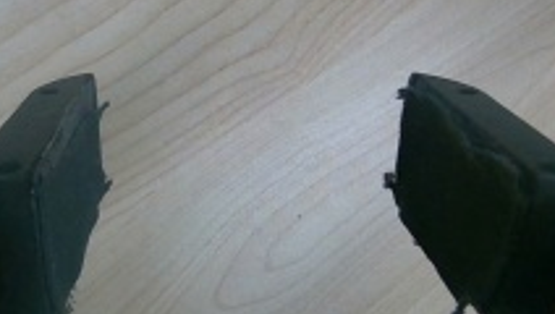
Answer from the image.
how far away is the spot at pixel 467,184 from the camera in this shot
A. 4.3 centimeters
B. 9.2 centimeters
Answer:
B.
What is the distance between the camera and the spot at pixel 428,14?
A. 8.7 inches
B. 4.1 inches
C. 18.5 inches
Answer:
A.
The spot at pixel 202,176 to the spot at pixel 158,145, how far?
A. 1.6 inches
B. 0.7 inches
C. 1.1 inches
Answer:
B.
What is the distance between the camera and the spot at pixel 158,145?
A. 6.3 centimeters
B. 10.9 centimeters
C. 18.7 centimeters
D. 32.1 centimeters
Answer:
C.
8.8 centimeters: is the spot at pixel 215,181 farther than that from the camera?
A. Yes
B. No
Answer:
A.
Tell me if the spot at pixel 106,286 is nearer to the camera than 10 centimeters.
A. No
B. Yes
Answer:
A.
